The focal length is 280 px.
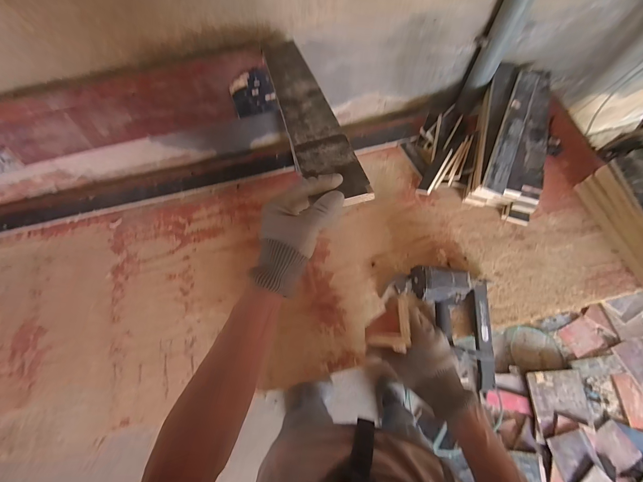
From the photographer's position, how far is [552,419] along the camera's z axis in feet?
3.999

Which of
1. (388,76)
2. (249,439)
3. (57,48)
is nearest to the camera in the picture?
(57,48)

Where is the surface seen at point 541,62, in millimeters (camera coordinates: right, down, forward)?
(793, -643, 1011)

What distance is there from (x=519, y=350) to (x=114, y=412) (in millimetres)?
1660

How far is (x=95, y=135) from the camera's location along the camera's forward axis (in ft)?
2.390

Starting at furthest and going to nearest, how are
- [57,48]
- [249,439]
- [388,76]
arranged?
[249,439]
[388,76]
[57,48]

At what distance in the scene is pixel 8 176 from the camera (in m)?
0.905

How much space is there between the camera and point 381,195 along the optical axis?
37.47 inches

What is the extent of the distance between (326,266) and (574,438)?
1329 mm

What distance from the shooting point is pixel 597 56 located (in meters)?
1.096

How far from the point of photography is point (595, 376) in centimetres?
130.4

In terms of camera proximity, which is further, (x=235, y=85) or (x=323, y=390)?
(x=323, y=390)

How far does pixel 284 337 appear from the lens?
0.806 m

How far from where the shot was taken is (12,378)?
79.0cm

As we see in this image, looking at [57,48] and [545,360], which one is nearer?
[57,48]

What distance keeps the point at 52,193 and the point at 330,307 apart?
1.067m

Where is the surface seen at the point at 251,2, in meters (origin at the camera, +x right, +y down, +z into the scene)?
(-0.163, -0.552, 0.651)

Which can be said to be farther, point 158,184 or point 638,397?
point 638,397

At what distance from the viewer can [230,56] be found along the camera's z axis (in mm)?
678

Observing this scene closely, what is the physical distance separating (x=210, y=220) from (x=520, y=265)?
99.3 cm

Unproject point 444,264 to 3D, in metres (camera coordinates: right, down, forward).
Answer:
(0.379, 0.072, 0.864)

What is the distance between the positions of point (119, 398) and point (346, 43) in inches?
45.56
